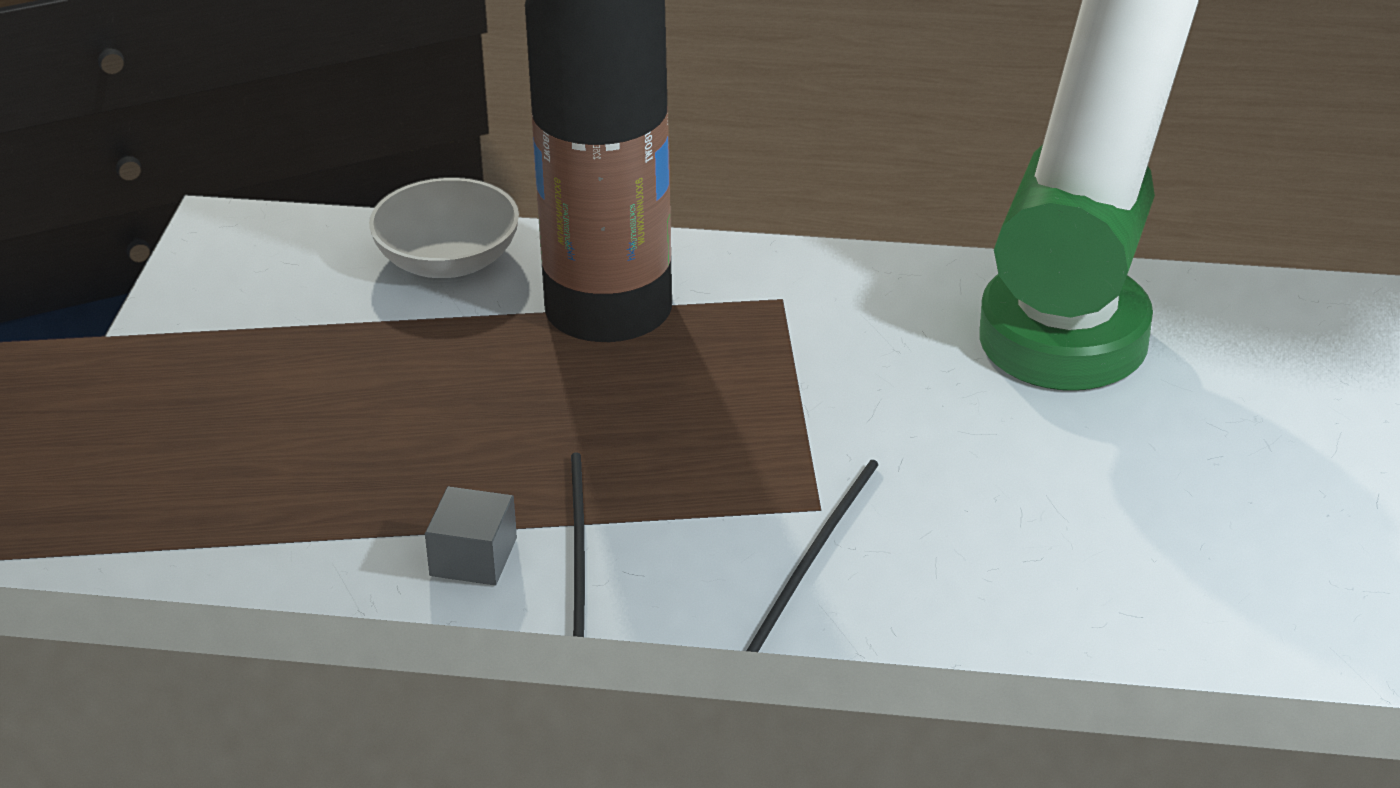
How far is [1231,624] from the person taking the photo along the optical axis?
4.465ft

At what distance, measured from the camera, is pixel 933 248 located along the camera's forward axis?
5.476ft

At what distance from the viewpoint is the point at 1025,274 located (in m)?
1.499

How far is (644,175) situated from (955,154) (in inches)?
76.60

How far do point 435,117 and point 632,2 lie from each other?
1.410m

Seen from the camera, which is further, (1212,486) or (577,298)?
(577,298)

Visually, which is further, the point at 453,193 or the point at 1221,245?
the point at 1221,245

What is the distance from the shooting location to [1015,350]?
153.1 centimetres

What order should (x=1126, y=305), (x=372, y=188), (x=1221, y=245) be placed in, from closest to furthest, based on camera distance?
1. (x=1126, y=305)
2. (x=372, y=188)
3. (x=1221, y=245)

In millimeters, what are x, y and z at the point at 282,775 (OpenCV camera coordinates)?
(-125, 114, 704)

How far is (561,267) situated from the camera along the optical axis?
5.116 ft

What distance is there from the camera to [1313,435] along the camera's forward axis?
1497 millimetres

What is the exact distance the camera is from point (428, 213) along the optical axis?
1.690 m

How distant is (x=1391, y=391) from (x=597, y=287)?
0.522 m

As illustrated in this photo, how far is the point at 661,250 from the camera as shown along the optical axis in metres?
1.566

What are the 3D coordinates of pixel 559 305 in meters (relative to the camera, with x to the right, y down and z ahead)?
(-0.094, -0.059, 1.582)

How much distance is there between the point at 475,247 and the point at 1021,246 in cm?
40.5
